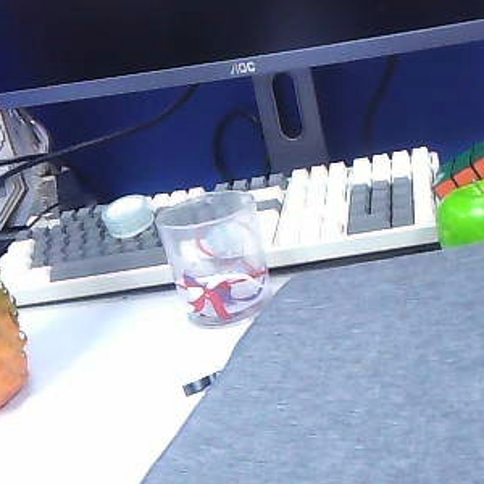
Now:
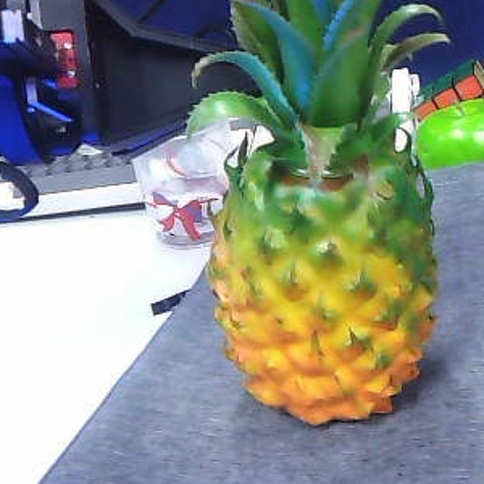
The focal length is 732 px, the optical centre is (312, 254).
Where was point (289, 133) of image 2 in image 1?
moved
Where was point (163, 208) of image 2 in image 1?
[193, 290]
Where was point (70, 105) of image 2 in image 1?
moved
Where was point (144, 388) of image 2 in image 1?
[179, 474]
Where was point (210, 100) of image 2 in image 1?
moved
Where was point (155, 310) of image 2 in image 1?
[186, 392]
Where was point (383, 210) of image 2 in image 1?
moved
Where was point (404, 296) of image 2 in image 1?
moved
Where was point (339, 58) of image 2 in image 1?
moved
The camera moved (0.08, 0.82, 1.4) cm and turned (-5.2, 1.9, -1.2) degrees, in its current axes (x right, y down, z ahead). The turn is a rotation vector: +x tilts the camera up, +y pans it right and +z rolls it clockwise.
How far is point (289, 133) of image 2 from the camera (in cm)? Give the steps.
Match in image 1: it moved, so can't triangulate
Depth by eye ≈ 26.3 cm
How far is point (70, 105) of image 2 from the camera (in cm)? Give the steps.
Match in image 1: it moved, so can't triangulate
Depth by eye ≈ 27.8 cm
